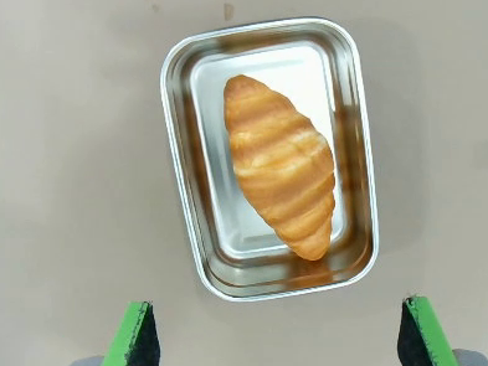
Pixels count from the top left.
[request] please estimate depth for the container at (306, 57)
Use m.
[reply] 0.32
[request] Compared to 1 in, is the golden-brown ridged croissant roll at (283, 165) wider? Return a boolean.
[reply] True
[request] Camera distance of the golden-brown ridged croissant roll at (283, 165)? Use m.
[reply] 0.30
